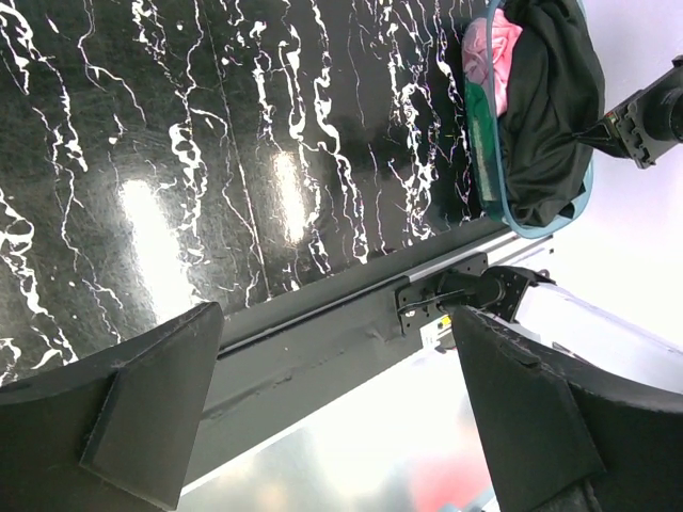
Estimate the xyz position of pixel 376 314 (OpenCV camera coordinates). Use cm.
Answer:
(4.5, 7.4, 57.1)

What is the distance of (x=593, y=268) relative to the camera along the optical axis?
76.3 cm

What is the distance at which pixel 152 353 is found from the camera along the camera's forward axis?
0.094 metres

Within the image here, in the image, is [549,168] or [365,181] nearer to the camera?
[365,181]

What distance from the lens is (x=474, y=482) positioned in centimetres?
75.5

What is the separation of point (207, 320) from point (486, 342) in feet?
0.278

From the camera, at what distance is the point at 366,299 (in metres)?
0.558

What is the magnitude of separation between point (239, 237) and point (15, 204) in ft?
0.637

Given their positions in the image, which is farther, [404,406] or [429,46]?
[404,406]

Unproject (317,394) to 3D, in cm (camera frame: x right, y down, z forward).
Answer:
(-3.3, 17.1, 53.0)

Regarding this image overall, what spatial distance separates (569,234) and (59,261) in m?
0.799

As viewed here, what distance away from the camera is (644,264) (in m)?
0.690

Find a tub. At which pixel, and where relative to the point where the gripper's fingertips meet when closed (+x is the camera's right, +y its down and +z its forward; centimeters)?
(498, 181), offset (22.2, -13.0, 43.7)

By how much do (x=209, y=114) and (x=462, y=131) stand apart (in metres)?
0.383

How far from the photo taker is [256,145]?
0.448 metres

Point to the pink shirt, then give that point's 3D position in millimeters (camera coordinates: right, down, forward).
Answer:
(503, 49), at (207, -272, 532)

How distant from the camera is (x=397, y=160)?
0.562 meters

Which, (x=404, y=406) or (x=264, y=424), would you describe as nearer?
(x=264, y=424)

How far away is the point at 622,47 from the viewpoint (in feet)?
2.036
